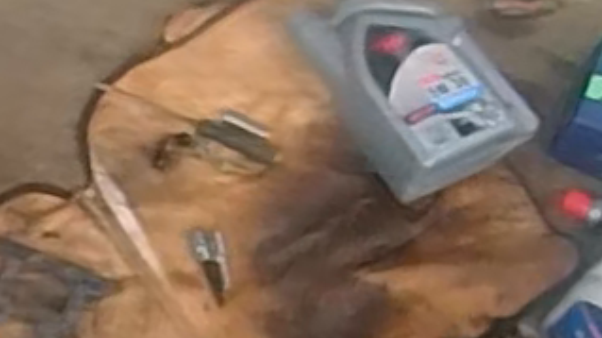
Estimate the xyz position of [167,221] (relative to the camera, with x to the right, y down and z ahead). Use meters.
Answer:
(-0.168, 0.066, 1.471)

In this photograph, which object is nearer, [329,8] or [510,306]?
[510,306]

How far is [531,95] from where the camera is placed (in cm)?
158.0

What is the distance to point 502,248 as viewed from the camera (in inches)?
58.83

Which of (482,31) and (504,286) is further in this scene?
(482,31)

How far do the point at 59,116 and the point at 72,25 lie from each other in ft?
0.44

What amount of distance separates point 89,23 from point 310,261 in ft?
1.46

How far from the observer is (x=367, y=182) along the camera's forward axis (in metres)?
1.54

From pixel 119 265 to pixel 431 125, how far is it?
418mm

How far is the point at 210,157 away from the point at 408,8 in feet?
1.09

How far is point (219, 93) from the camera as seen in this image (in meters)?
1.56

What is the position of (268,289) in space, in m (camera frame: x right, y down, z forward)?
(-0.040, 0.150, 1.464)

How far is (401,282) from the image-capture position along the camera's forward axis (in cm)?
147.3

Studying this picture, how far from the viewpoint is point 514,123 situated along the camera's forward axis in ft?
4.95

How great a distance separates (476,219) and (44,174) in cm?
55.4

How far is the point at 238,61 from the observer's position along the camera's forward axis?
155.9 cm

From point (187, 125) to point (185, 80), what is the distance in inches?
2.47

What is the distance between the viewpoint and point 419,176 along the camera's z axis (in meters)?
1.46

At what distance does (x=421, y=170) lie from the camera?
144.9 cm

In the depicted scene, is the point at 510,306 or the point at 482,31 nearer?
the point at 510,306

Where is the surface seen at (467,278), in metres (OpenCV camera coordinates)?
(0.207, 0.136, 1.466)
